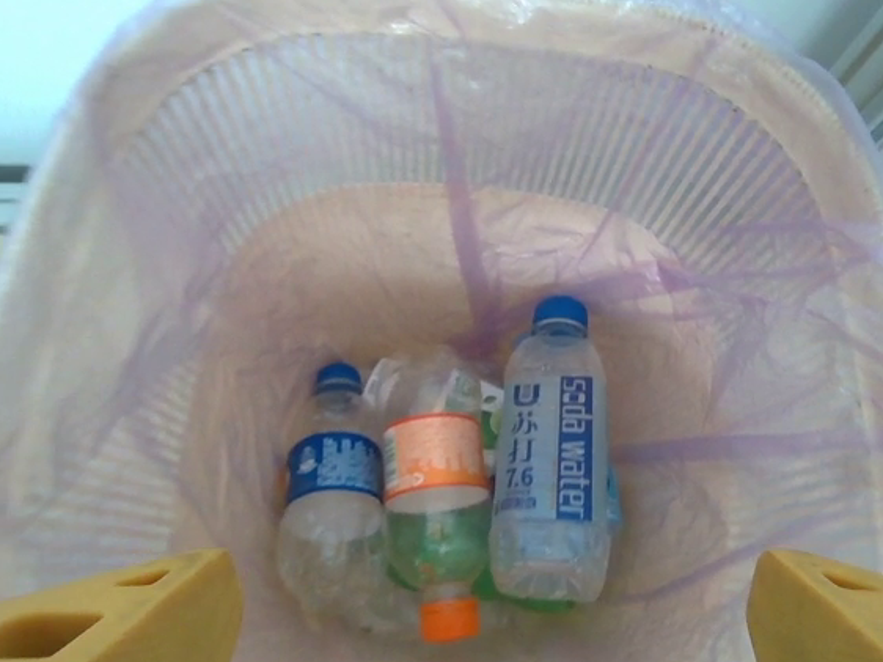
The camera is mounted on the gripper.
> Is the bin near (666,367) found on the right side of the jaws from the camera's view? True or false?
true
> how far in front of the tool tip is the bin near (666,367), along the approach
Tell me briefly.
21 centimeters ahead.
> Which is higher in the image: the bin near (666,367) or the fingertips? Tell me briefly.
In the image, the bin near (666,367) appears higher than the fingertips.
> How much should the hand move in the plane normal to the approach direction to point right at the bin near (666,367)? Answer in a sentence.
You'd move 9 centimeters to the right and 7 centimeters down.
